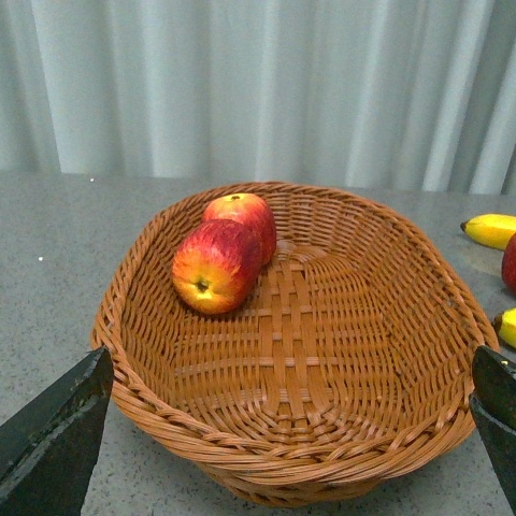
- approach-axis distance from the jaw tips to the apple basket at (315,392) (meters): 0.118
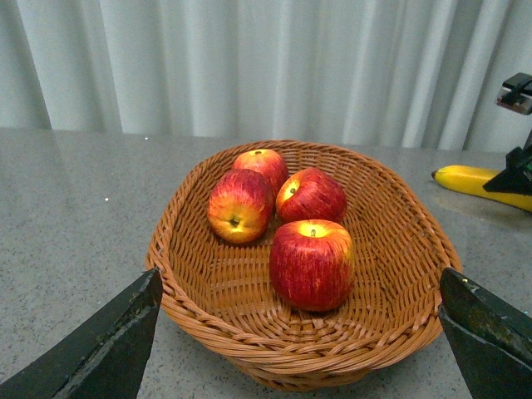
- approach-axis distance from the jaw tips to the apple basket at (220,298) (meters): 0.120
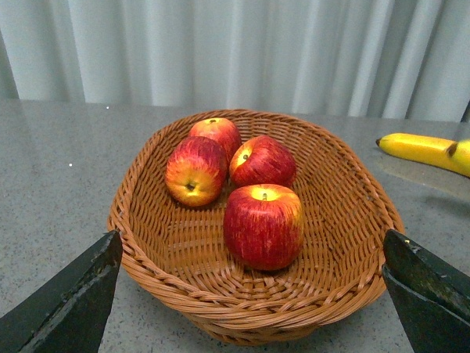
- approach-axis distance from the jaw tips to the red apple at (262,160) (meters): 0.198
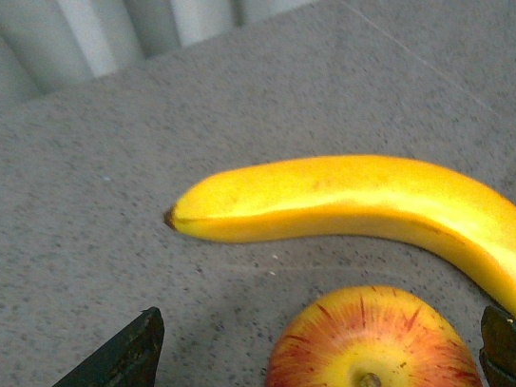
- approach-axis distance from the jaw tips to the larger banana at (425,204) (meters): 0.079
